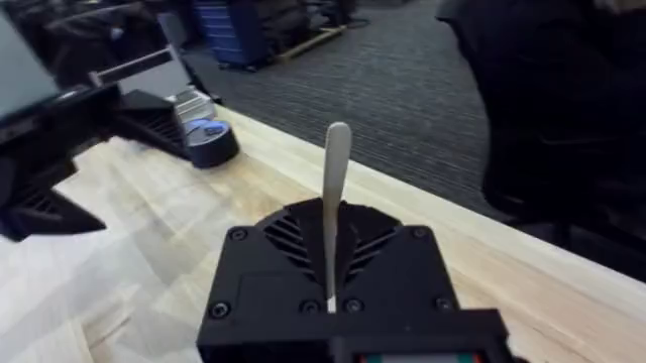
- How far does the camera sit from the point at (447,177)?
(A) 1.0 meters
(B) 1.9 meters
- (B) 1.9 meters
- Please report the distance between the lens and the point at (506,197).
(A) 1.1 meters
(B) 0.5 meters
- (A) 1.1 meters
- Measure how far the point at (506,197) and the point at (298,98) are from each other.
(A) 3.7 meters
(B) 2.3 meters
- (B) 2.3 meters
- Estimate the real-world distance between the point at (381,47) and the point at (147,328).
(A) 3.8 meters
(B) 8.0 meters
- (A) 3.8 meters
- Let me know the depth of the point at (298,98).
(A) 3.2 meters
(B) 1.7 meters
(C) 0.9 meters
(D) 0.5 meters
- (A) 3.2 meters
- Using depth, how far is the point at (447,177) from the point at (131,30)?
(A) 1.0 meters
(B) 0.6 meters
(C) 1.7 meters
- (C) 1.7 meters
- I'd like the distance from the camera to the point at (147,328).
(A) 0.4 meters
(B) 0.8 meters
(C) 1.8 meters
- (A) 0.4 meters
- Give me the range from the camera to the point at (131,30).
(A) 1.7 meters
(B) 1.0 meters
- (A) 1.7 meters
